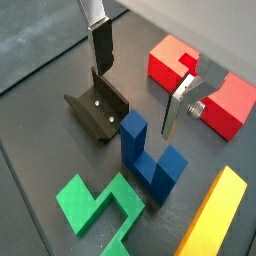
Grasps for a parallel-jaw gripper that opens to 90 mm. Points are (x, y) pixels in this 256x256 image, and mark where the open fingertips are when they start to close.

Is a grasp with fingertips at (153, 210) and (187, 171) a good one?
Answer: No

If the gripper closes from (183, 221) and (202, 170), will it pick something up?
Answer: No

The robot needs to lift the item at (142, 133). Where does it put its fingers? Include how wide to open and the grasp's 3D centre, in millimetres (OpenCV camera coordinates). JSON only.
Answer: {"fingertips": [[157, 206], [161, 140]], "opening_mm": 79, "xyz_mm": [51, 48, 233]}

